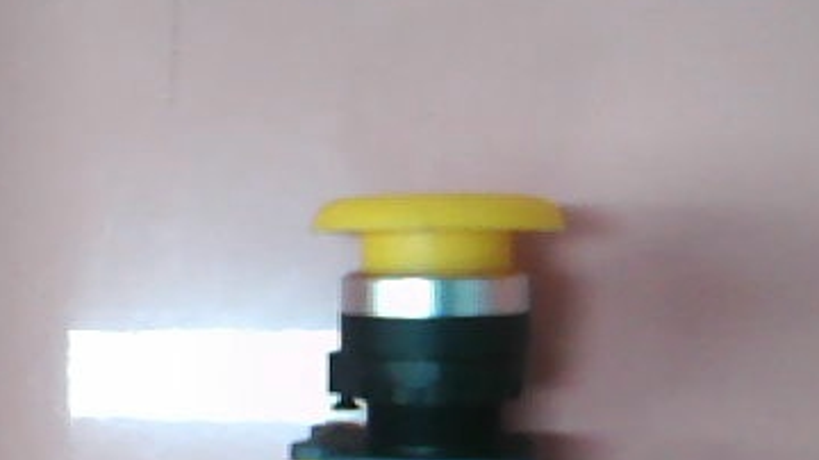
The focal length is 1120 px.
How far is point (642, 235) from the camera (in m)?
0.19
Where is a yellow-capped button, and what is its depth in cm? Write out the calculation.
Location: (415, 235)
Opposite edges: (440, 194), (440, 276)
Apparent size = 276 - 194 = 82 px
True size ≈ 1.2 cm
Distance = focal length × true size / apparent size = 1120 × 1.2 / 82 = 16.4 cm
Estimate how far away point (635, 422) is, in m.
0.19
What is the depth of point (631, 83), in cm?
18.9
